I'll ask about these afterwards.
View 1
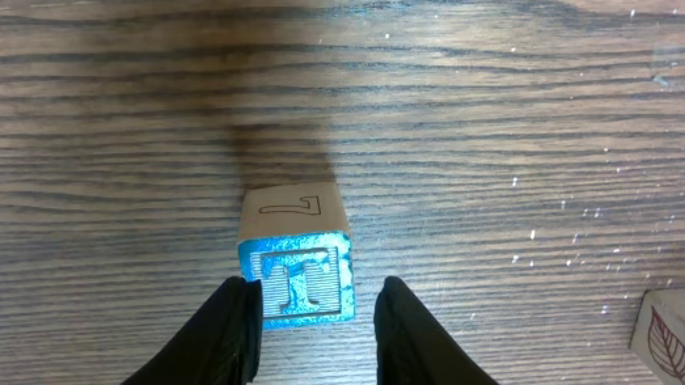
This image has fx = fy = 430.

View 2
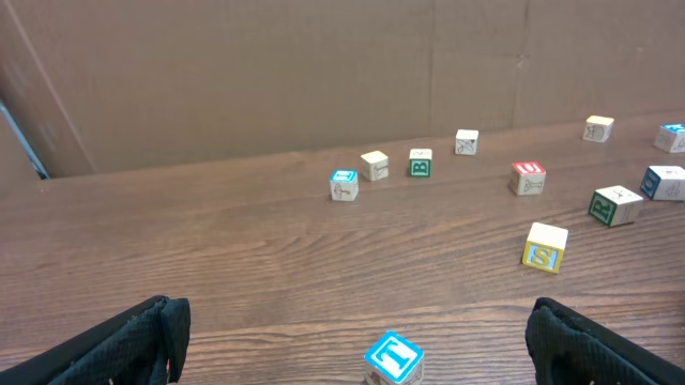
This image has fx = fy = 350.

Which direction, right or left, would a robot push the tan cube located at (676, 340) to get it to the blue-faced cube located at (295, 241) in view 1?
Left
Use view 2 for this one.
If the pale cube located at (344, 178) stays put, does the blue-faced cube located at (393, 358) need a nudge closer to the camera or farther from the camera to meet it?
Farther
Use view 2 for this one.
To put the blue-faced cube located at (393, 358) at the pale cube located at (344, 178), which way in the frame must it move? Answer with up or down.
Up
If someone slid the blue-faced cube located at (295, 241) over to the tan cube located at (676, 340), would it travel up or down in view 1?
Down
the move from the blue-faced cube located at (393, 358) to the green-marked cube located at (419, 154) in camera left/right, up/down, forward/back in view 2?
Right by 75 mm / up by 164 mm / forward by 265 mm
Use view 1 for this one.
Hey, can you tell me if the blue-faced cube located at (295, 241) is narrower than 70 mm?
Yes
